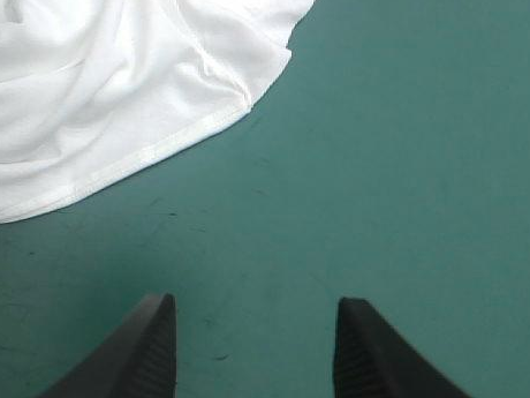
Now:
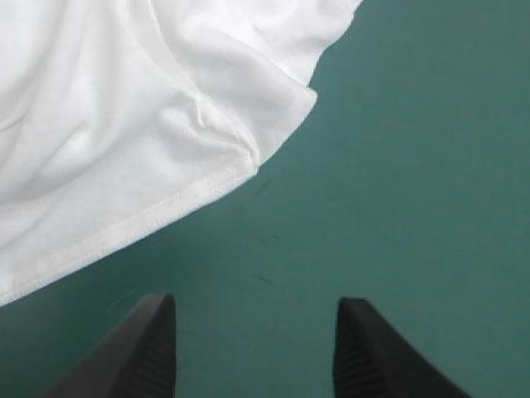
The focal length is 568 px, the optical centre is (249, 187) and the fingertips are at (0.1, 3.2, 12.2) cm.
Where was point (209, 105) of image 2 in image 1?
[212, 60]
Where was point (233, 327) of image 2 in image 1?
[238, 227]
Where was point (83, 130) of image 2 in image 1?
[124, 71]
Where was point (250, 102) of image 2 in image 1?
[242, 58]
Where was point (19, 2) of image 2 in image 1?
out of view
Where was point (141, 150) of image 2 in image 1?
[163, 95]
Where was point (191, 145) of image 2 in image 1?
[200, 90]
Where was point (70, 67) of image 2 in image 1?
[115, 25]
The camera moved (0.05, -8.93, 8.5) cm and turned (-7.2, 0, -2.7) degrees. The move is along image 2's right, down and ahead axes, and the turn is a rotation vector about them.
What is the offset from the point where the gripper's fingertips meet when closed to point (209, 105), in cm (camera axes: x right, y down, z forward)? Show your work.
In image 1: (212, 60)
Lens distortion: small
With the camera's turn undone = (212, 60) rotated by (7.2, 0, 2.7) degrees = (219, -19)
Disparity in y = -19 - 105 = -124 px
Pixels from centre = -19 - 187 = -206 px
Depth = (focal length * move down - pixels from centre * move ahead) / disparity = (568 * (-8.93) - (-206) * 8.5) / (-124) = (-5072.24 - (-1751)) / (-124) = -3321.24 / (-124) = 26.8 cm
Right of the camera = (x - centre x) * depth / focal length = (209 - 249) * 26.8 / 568 = -1.9 cm
Down from the camera = (y - centre y) * depth / focal length = (105 - 187) * 26.8 / 568 = -3.9 cm
From the fingertips = (right, down, depth) - fingertips = (-1.9, -3.9, 26.8) - (0.1, 3.2, 12.2) = (-2.0, -7.1, 14.6) cm
If I closed now, would that point be between the fingertips? no
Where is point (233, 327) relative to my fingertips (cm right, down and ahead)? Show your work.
In image 1: (238, 227)
Lens distortion: small
With the camera's turn undone = (238, 227) rotated by (7.2, 0, 2.7) degrees = (238, 155)
Disparity in y = 155 - 327 = -172 px
Pixels from centre = 155 - 187 = -32 px
Depth = (focal length * move down - pixels from centre * move ahead) / disparity = (568 * (-8.93) - (-32) * 8.5) / (-172) = (-5072.24 - (-272)) / (-172) = -4800.24 / (-172) = 27.9 cm
Right of the camera = (x - centre x) * depth / focal length = (233 - 249) * 27.9 / 568 = -0.8 cm
Down from the camera = (y - centre y) * depth / focal length = (327 - 187) * 27.9 / 568 = 6.9 cm
From the fingertips = (right, down, depth) - fingertips = (-0.8, 6.9, 27.9) - (0.1, 3.2, 12.2) = (-0.9, 3.7, 15.7) cm
If I closed now, would that point be between the fingertips? no
